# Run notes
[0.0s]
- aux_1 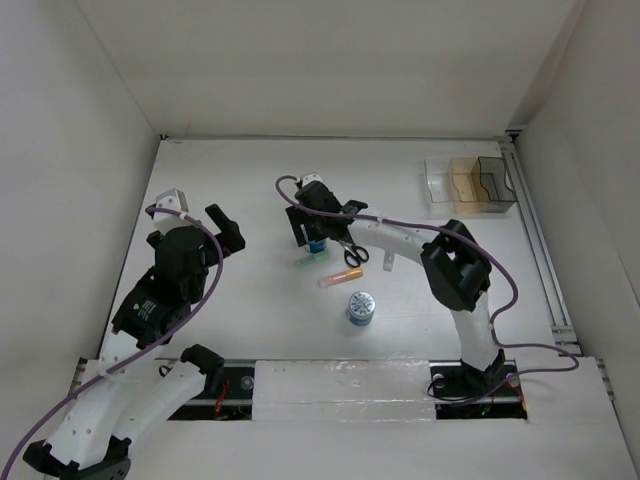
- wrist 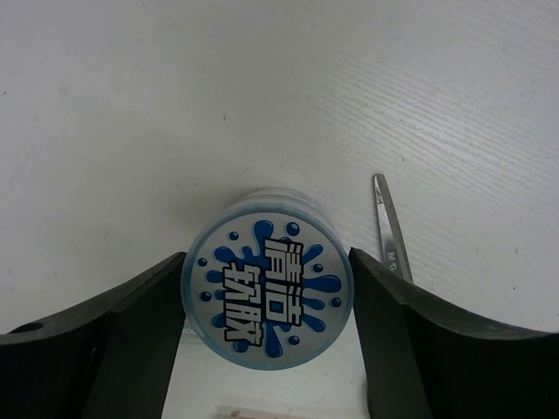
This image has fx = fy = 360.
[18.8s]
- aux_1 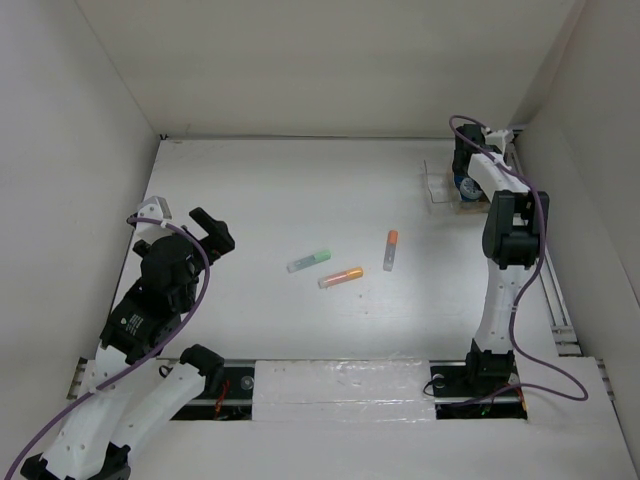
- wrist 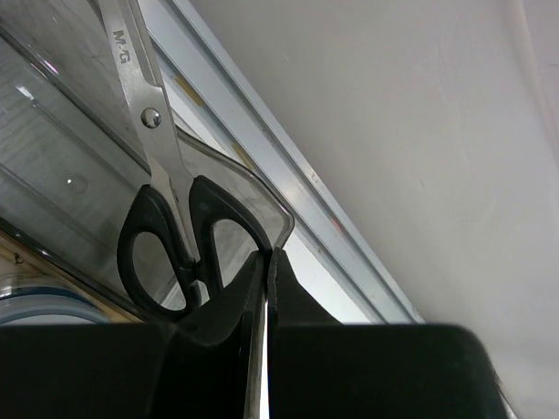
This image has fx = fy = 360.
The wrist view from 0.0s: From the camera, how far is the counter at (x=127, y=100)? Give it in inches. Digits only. 7.5
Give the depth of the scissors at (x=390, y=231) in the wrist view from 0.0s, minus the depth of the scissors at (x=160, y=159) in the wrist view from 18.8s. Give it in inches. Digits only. 2.4
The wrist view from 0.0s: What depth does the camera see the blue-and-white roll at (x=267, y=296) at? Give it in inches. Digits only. 5.2
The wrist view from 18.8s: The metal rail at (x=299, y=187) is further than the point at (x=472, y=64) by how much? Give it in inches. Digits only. 3.1
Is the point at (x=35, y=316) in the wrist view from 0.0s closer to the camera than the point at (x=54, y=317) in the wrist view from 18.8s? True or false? False.
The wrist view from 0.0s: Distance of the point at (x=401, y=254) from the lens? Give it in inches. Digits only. 7.7
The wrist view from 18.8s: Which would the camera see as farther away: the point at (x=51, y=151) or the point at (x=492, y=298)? point at (x=492, y=298)
